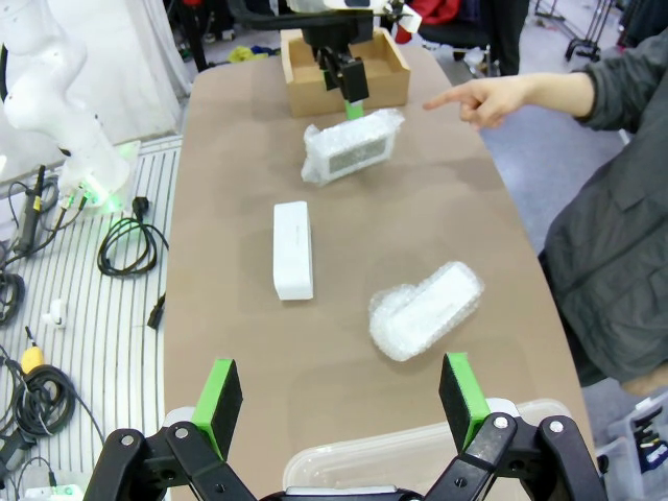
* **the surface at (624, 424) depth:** 43.4 inches.
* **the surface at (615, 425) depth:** 45.5 inches.
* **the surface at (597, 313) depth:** 22.0 inches.
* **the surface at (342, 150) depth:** 23.2 inches.
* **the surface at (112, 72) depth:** 59.5 inches.
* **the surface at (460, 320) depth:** 20.5 inches.
